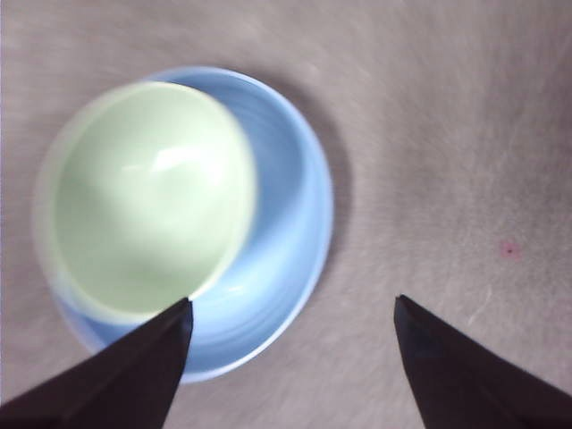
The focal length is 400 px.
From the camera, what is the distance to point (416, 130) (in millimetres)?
255

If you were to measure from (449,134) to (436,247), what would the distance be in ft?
0.231

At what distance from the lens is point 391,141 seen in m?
0.259

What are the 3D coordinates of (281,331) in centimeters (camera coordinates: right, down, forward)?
(-0.7, 6.8, 23.4)

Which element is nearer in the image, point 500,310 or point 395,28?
point 500,310

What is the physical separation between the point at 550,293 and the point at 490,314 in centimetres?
3.4

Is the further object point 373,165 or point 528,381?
point 373,165

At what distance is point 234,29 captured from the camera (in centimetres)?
30.3

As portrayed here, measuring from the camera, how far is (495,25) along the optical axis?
9.94 inches

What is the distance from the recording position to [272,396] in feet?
0.836

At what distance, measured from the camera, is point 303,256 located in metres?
0.251

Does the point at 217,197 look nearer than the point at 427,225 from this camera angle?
No

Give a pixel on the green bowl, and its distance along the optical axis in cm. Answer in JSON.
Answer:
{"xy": [147, 197], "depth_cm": 29.7}

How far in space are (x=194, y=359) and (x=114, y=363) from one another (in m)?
0.182

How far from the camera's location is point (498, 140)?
0.242m

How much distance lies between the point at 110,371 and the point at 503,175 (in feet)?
0.757

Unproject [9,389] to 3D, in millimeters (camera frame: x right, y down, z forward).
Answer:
(-219, 136, 309)

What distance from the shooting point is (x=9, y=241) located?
330 mm
